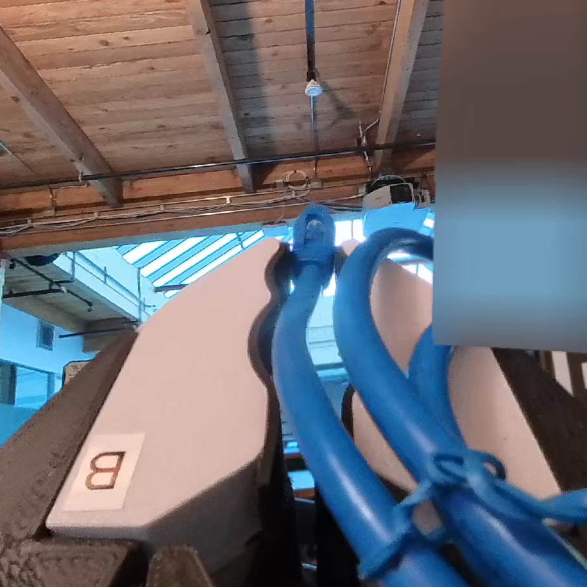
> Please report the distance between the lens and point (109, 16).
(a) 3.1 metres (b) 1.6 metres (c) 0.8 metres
a
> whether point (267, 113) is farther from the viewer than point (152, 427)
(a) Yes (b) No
a
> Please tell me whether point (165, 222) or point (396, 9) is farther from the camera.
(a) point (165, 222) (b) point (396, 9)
a
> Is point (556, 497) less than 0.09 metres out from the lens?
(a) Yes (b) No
a
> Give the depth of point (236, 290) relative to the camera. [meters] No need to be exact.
0.1 metres
